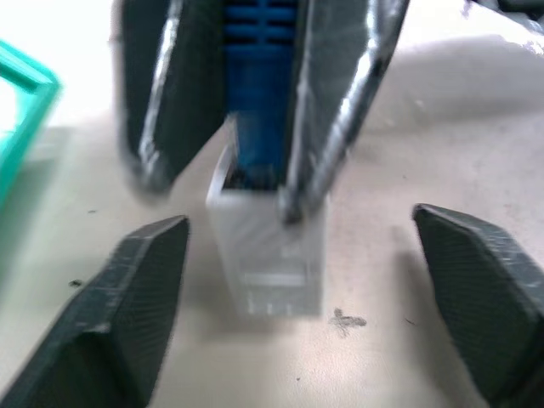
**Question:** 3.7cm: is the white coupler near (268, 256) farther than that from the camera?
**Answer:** Yes.

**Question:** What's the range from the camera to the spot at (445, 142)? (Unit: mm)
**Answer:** The spot at (445, 142) appears at a camera distance of 129mm.

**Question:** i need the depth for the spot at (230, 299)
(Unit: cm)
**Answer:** Seen from the camera, the spot at (230, 299) lies at a depth of 9.8cm.

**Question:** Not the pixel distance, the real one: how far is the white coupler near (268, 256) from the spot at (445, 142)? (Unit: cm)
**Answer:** From the white coupler near (268, 256) to the spot at (445, 142) it is 9.4cm.

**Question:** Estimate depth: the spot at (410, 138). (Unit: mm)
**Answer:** The distance from the camera to the spot at (410, 138) is 132mm.

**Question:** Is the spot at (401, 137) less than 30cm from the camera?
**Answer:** Yes.

